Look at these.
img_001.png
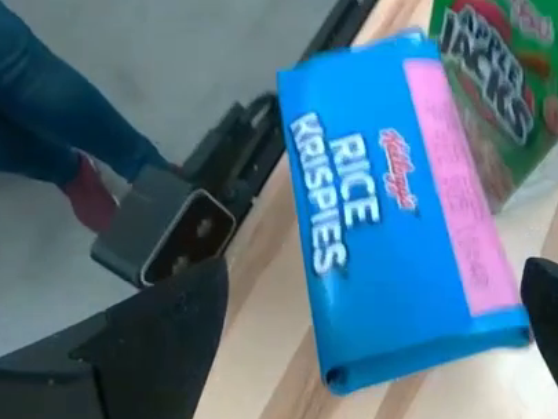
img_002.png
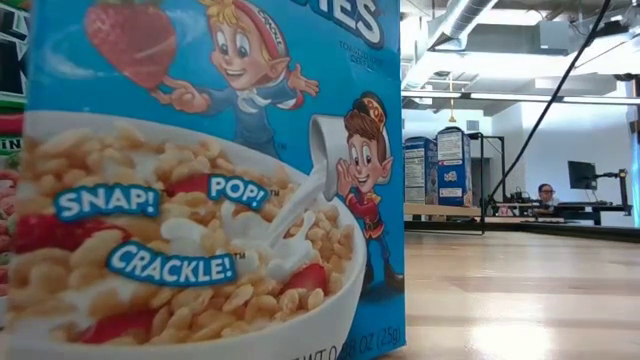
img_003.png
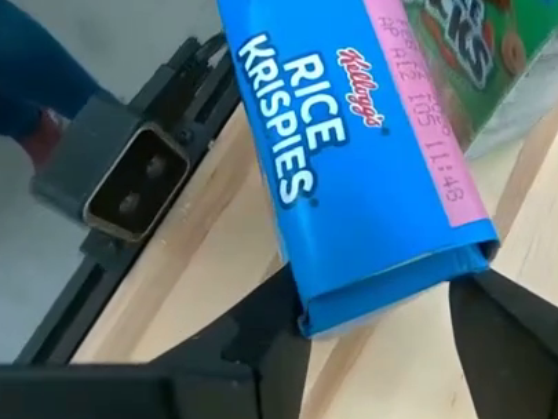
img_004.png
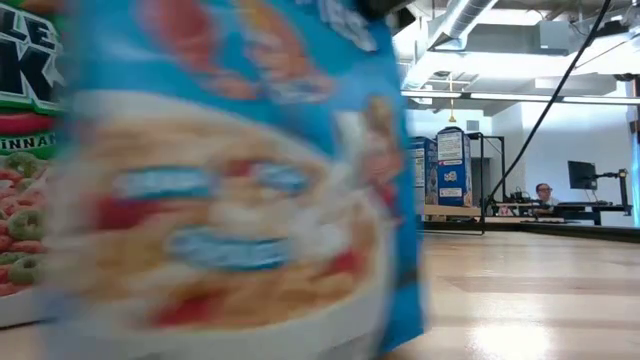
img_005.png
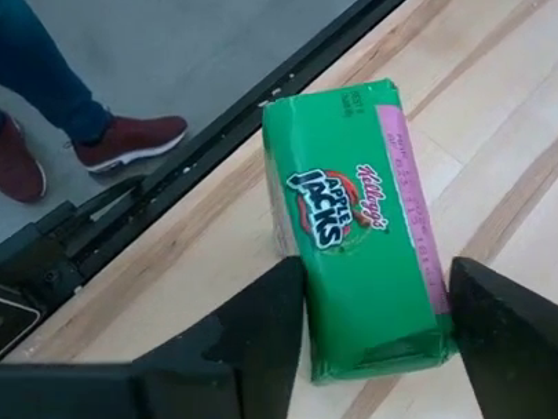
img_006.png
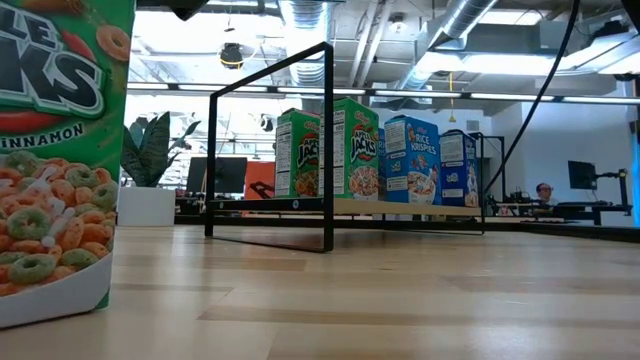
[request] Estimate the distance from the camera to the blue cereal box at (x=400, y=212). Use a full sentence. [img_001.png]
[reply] From the lens, the blue cereal box at (x=400, y=212) is about 0.08 m away.
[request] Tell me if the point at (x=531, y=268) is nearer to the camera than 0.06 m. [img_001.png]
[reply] No.
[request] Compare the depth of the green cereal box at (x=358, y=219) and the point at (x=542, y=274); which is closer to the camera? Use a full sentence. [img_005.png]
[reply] Of the green cereal box at (x=358, y=219) and the point at (x=542, y=274), nearest the camera position is the green cereal box at (x=358, y=219).
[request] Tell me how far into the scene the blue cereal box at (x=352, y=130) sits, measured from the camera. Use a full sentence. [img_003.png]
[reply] Along the camera's viewing axis, the blue cereal box at (x=352, y=130) is 0.08 m out.
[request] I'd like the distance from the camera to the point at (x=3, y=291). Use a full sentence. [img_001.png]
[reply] The depth of the point at (x=3, y=291) is 1.22 m.
